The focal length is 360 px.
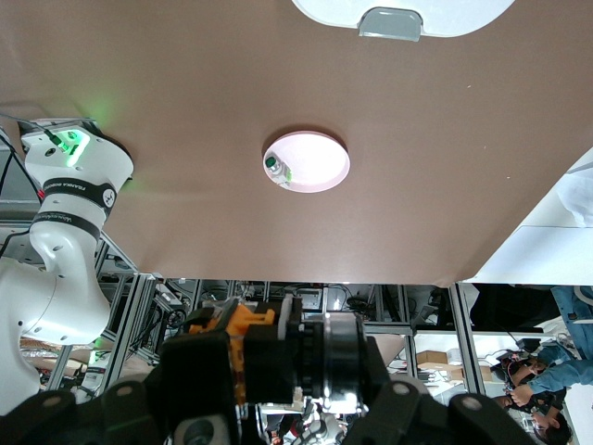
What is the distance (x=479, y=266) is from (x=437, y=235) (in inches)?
10.90

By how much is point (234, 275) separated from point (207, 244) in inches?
9.39

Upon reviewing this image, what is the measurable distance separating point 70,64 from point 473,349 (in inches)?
52.43

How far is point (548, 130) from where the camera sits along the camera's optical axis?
68.2 cm

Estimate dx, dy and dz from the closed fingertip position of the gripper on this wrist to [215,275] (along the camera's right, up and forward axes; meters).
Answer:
(-0.300, -0.120, 1.160)

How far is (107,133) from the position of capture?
733mm

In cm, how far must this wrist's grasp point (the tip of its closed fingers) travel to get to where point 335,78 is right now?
54.6

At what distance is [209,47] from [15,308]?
49.3 centimetres

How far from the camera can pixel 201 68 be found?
1.963 ft

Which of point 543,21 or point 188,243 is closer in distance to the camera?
point 543,21

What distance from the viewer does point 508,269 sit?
121.0cm

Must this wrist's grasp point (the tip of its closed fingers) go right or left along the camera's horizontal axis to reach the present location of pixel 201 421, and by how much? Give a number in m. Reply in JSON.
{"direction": "left", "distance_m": 0.018}

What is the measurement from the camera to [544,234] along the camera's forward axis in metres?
1.011

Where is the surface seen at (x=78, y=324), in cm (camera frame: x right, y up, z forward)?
(-39.3, -17.5, 63.2)

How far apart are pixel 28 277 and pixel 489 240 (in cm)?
109.3

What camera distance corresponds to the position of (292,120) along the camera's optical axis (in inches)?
27.15

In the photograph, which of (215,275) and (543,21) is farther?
(215,275)

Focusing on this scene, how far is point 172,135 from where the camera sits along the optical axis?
73.2cm

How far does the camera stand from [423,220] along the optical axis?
3.166 ft

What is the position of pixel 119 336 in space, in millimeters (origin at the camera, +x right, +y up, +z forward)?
(-648, -399, 1287)

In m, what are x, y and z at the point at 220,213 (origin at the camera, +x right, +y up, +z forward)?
(-0.215, 0.035, 0.974)

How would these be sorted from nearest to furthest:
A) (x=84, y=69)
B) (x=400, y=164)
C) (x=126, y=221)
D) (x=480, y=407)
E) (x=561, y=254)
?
1. (x=480, y=407)
2. (x=84, y=69)
3. (x=400, y=164)
4. (x=126, y=221)
5. (x=561, y=254)

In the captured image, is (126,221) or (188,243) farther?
(188,243)

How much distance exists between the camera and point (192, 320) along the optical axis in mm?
131

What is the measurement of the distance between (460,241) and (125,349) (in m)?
1.184

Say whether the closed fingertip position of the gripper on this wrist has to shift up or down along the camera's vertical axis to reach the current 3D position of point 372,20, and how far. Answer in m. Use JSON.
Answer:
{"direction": "up", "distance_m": 0.274}

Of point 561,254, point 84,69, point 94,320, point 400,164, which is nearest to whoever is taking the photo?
point 84,69
